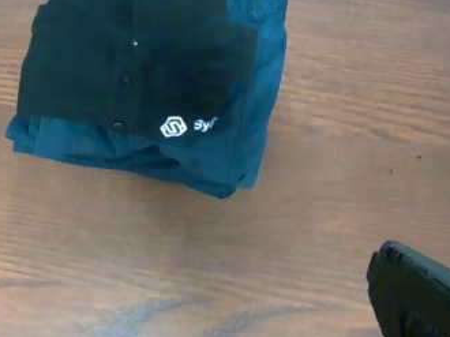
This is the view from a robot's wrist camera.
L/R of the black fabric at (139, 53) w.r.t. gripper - Left
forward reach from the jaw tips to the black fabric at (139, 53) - 13 inches
